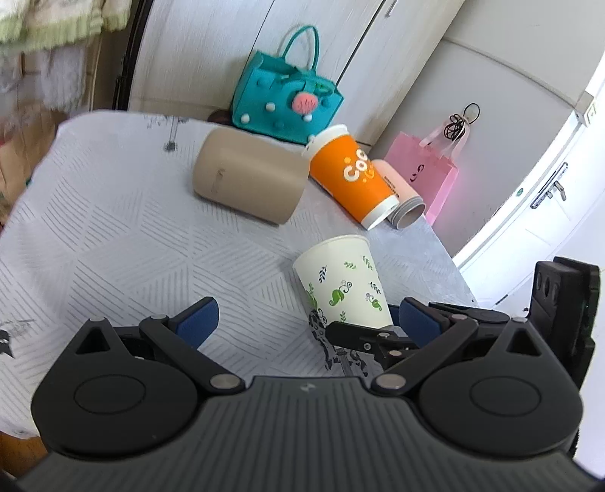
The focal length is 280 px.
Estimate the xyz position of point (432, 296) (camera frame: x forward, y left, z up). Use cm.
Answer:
(34.0, -16.6, -8.4)

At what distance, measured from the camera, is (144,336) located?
7.9 cm

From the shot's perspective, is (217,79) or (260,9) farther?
(217,79)

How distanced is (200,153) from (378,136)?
112.4 centimetres

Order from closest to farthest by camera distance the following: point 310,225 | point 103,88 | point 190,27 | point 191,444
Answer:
point 191,444, point 310,225, point 190,27, point 103,88

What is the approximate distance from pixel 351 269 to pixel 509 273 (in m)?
1.351

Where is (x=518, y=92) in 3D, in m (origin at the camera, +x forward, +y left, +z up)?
(0.644, -0.701, 0.465)

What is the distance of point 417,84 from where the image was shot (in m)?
1.050

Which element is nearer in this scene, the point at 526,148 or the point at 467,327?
the point at 467,327

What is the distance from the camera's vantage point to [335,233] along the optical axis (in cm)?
33.7

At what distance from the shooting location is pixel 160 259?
0.677ft

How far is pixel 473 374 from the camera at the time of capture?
5.5 centimetres

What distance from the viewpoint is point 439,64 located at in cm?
94.1

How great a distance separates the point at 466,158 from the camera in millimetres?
845

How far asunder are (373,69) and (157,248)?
102.9 centimetres

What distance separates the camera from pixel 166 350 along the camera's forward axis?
7.0 cm

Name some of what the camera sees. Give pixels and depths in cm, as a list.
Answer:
- teal bag (284, 98): 70.9 cm

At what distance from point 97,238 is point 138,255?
0.135 ft
